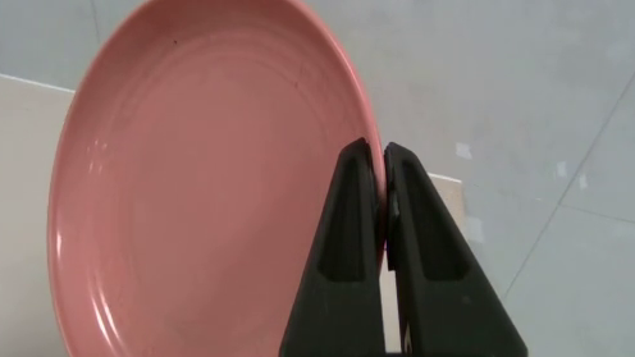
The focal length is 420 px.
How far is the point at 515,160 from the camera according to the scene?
632 mm

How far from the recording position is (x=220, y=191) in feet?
0.564

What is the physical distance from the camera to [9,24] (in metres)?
0.696

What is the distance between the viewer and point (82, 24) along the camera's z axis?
0.663m

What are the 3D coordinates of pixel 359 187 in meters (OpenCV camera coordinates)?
(0.010, 0.002, 0.101)

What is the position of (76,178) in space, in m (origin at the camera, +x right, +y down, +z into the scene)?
(-0.110, 0.000, 0.198)

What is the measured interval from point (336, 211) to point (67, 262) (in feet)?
0.499

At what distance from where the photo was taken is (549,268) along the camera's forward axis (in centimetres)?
73.7

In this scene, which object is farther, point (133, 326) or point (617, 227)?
point (617, 227)

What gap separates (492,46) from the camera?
1.761 ft

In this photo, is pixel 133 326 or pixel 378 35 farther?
pixel 378 35

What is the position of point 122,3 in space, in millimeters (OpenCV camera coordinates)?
(-286, -258, 624)

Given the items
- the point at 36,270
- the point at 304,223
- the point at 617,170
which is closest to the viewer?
the point at 304,223

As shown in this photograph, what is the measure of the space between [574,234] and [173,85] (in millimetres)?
733

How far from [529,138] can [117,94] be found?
1.905 ft

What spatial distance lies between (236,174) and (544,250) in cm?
71.5

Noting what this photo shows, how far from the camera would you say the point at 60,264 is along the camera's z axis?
0.626 feet

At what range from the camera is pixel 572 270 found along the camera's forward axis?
735 mm

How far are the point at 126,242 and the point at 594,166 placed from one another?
2.154 feet

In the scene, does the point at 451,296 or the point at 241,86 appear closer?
the point at 451,296

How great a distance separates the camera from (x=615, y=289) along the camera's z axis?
29.32 inches

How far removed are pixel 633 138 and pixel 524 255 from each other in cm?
27.1

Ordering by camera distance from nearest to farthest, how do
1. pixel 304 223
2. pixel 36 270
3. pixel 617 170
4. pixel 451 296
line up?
pixel 451 296
pixel 304 223
pixel 36 270
pixel 617 170
